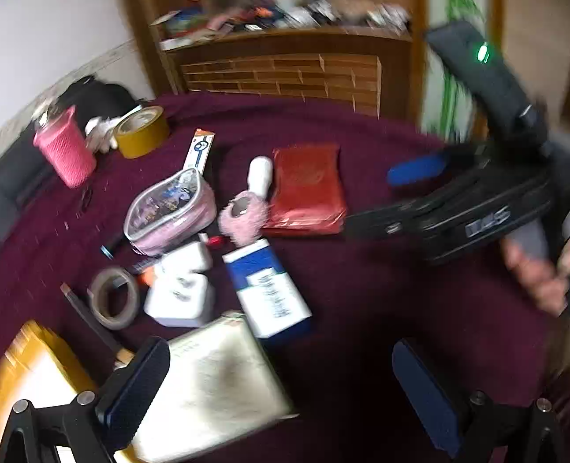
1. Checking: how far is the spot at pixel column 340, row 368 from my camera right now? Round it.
17 centimetres.
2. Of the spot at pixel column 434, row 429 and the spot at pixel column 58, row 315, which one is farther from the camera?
The spot at pixel column 58, row 315.
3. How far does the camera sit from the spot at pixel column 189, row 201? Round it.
26 centimetres.
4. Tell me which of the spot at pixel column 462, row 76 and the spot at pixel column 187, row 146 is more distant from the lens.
The spot at pixel column 187, row 146.
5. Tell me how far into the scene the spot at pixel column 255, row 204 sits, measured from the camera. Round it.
25 centimetres.
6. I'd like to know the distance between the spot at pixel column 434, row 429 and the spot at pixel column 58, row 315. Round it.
37 centimetres.
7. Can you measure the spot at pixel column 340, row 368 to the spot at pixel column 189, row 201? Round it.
21 centimetres.
